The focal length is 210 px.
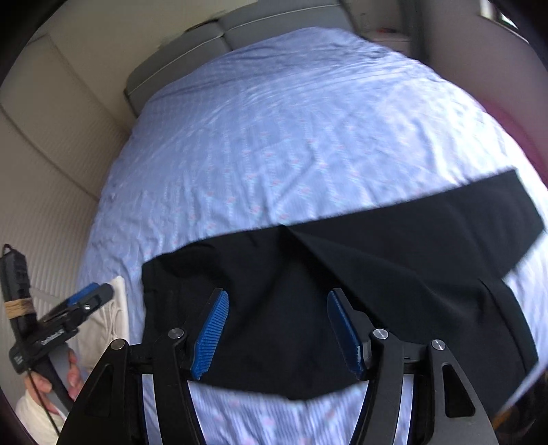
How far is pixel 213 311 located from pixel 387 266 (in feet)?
0.89

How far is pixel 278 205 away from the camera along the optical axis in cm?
39.3

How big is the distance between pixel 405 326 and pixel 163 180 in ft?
2.27

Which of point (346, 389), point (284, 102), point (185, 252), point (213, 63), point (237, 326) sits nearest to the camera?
point (346, 389)

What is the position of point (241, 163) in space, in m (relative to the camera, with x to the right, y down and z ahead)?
(-0.083, -0.168, 0.479)

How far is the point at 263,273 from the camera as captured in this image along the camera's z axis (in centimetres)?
33.5

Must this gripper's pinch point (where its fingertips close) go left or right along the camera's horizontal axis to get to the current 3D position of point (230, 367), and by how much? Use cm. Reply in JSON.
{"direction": "left", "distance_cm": 7.0}

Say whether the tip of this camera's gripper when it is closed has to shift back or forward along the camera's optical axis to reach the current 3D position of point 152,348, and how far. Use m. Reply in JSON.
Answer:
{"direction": "back", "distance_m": 0.061}

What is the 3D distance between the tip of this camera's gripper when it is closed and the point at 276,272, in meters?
0.20

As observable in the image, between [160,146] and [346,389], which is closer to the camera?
[346,389]

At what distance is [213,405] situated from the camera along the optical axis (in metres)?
0.27

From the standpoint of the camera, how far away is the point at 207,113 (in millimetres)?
685

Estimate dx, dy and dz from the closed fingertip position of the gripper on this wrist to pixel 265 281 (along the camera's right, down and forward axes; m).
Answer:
(-0.019, 0.038, 0.198)

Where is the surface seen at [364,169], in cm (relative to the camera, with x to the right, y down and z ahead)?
(16.9, -12.5, 37.0)

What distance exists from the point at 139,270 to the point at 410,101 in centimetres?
86.7

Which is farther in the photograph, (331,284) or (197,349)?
(331,284)

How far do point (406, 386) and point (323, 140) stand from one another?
49.5 cm

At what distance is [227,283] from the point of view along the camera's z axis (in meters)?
0.35

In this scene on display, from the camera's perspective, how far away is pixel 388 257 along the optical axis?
11.40 inches

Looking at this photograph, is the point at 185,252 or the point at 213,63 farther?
the point at 213,63

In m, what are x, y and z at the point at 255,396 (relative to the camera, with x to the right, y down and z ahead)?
(-0.034, 0.260, 0.265)

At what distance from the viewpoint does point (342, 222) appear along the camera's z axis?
33.6 centimetres

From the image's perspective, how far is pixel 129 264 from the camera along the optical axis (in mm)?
468

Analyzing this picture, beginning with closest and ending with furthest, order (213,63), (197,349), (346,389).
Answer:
(197,349) → (346,389) → (213,63)

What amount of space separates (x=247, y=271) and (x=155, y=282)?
0.23 meters

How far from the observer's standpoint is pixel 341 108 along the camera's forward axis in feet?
1.55

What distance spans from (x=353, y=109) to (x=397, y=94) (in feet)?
0.60
